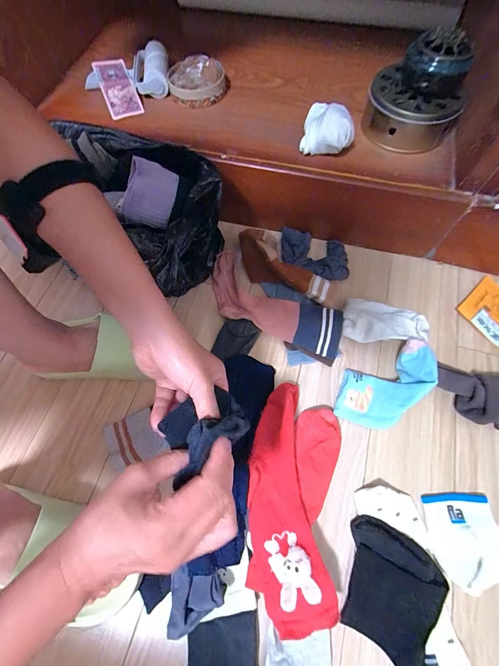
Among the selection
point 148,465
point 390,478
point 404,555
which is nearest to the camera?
point 148,465

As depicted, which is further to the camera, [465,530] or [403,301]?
[403,301]

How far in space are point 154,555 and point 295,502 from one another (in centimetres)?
23.3

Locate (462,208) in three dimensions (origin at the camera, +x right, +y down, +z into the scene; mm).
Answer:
(331, -193, 441)

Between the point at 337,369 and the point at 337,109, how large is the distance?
15.69 inches

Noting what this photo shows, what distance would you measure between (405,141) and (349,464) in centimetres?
51.5

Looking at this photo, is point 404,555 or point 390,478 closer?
point 404,555

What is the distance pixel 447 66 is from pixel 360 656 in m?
0.78

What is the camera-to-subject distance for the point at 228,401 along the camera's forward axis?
313mm

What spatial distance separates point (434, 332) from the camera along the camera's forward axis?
1.604ft

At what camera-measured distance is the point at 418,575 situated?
1.130 feet

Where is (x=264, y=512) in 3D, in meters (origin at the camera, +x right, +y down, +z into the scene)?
(0.019, 0.230, 0.365)

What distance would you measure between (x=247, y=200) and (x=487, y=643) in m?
0.70

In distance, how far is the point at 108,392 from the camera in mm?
456

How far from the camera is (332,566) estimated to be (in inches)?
14.52

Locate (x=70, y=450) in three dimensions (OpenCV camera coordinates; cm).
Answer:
(-26.7, 17.5, 42.4)

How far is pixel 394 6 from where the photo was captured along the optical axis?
61.0cm

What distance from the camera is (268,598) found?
336 millimetres

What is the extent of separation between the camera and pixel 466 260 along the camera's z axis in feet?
1.73

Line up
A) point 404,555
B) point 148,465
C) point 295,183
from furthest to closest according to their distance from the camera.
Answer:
point 295,183
point 404,555
point 148,465

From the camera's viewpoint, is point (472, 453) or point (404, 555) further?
point (472, 453)

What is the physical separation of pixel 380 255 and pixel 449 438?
339 millimetres

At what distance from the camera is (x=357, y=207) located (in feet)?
1.60
